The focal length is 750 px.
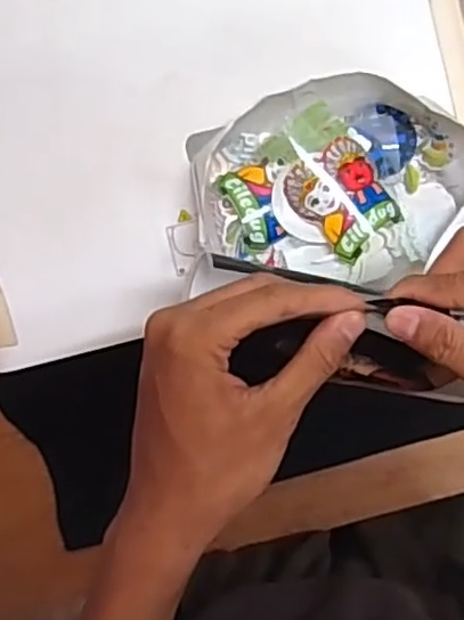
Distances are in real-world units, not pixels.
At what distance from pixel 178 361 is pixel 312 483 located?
41.7cm

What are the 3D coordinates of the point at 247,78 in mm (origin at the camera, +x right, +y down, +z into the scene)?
(12, -168, 536)

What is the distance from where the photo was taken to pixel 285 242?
52.0 cm

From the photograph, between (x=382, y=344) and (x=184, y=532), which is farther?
(x=382, y=344)

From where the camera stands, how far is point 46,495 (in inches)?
28.04

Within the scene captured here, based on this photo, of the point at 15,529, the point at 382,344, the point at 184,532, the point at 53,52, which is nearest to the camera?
the point at 184,532

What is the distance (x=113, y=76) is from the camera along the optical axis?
531mm

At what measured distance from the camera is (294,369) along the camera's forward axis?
344 millimetres

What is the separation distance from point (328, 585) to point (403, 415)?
22.0 cm

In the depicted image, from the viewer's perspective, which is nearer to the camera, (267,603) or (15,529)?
(267,603)

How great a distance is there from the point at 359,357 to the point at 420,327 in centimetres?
6.6

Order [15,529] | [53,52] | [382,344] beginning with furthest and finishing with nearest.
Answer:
[15,529], [53,52], [382,344]

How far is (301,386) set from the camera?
342 millimetres

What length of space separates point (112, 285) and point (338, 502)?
322mm

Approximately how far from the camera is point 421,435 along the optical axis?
718mm

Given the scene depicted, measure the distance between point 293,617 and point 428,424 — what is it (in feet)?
0.88

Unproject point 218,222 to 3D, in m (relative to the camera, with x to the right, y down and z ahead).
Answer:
(-0.009, -0.062, 0.529)

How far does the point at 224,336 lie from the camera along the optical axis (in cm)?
32.7

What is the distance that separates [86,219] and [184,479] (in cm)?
26.6

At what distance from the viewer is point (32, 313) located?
54.9 centimetres

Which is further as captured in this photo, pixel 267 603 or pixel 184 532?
pixel 267 603

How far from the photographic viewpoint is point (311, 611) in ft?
1.68

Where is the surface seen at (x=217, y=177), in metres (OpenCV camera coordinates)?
(-0.009, -0.094, 0.527)
